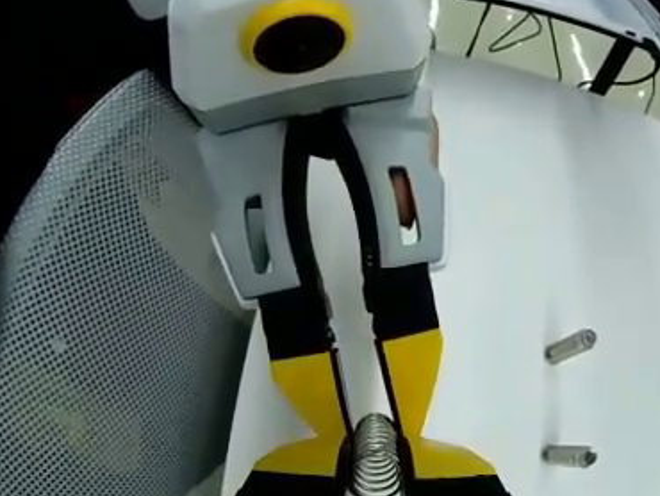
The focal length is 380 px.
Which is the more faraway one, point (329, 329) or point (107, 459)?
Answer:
point (107, 459)
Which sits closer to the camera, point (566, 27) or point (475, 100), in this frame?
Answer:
point (475, 100)
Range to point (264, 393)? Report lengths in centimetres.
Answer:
25.7cm
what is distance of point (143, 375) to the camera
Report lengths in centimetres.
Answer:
21.7cm
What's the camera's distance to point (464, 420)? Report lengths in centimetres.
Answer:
24.0cm
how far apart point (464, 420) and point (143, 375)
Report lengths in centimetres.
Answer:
22.6cm
